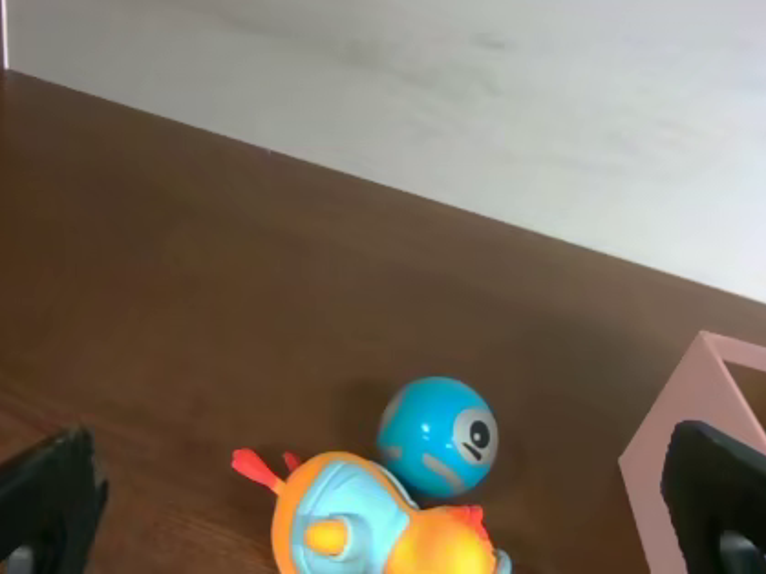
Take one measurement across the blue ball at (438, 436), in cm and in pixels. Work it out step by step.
Physical span ~ 5.3 cm
Edge pixels: (395, 398), (483, 476)
Span in pixels = sqrt((483 - 395)**2 + (476 - 398)**2) = 118 px
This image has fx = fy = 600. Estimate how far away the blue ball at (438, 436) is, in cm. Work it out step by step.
Depth = focal length * physical span / span in pixels = 600 * 5.3 / 118 = 26.9 cm
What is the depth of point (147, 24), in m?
0.625
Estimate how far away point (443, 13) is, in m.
0.558
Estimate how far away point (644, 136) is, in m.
0.562
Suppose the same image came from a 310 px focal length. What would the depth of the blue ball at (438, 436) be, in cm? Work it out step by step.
Depth = focal length * physical span / span in pixels = 310 * 5.3 / 118 = 13.9 cm
